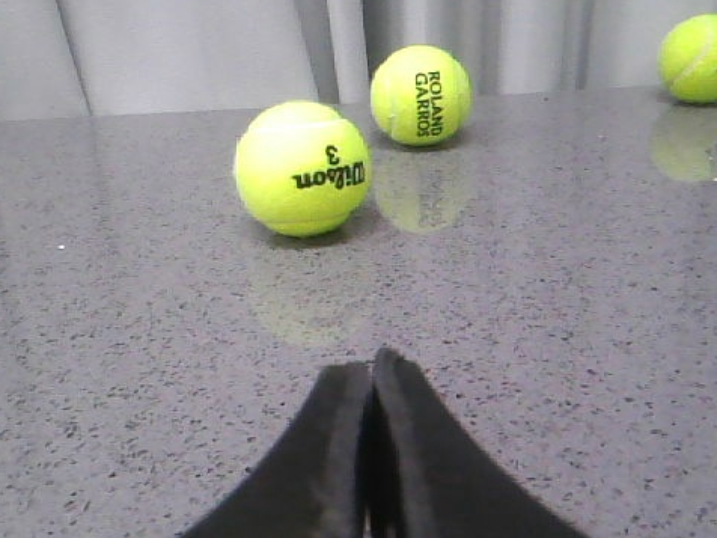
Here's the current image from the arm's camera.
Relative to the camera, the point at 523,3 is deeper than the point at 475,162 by 12.7 cm.
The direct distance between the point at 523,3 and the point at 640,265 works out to 34.9 cm.
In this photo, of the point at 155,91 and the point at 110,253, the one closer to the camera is the point at 110,253.
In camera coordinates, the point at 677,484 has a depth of 21.3 cm.
